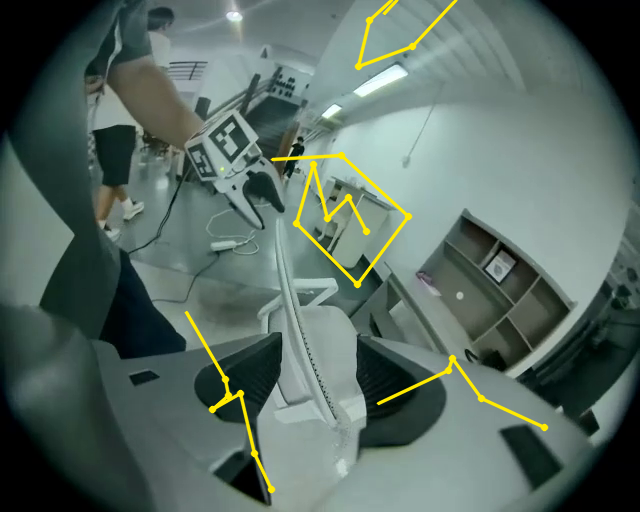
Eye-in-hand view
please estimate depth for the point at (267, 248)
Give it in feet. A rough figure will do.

Approximately 4 ft.

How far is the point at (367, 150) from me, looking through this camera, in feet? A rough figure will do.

Depth: 7 ft.

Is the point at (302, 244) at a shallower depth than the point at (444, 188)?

no

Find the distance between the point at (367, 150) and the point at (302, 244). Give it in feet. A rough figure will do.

About 7 ft, straight-line.

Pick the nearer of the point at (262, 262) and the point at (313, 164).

That's the point at (262, 262).

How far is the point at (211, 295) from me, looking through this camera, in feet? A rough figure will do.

Estimated at 3 ft.

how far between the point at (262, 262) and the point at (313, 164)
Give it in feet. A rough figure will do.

They're about 18 ft apart.

